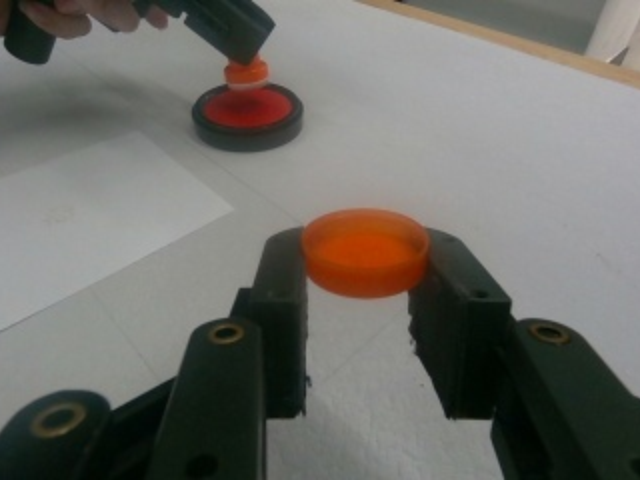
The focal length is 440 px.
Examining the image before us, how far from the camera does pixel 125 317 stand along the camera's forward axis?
170 mm

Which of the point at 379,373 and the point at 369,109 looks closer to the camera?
the point at 379,373

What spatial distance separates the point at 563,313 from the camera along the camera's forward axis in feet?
0.58

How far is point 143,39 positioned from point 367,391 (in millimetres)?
368

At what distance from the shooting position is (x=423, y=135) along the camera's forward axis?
0.28m

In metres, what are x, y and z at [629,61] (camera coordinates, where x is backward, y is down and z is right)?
(-1.836, -0.765, 1.320)

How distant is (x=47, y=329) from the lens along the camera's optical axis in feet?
0.54

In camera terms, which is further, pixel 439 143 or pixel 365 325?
pixel 439 143

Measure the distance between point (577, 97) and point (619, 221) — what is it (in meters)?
0.14

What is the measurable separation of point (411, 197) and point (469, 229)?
35mm

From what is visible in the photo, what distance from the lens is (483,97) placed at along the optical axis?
0.31 meters

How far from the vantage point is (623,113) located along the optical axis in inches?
11.84

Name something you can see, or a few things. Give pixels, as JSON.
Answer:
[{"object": "shallow orange disc", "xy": [365, 249]}]

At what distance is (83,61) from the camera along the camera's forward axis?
13.58 inches

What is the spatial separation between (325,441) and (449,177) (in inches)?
6.34

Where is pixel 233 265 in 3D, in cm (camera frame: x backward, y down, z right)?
(-19.1, 1.1, -3.8)

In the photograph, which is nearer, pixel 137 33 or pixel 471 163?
pixel 471 163

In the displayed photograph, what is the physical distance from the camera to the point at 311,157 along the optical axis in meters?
0.26
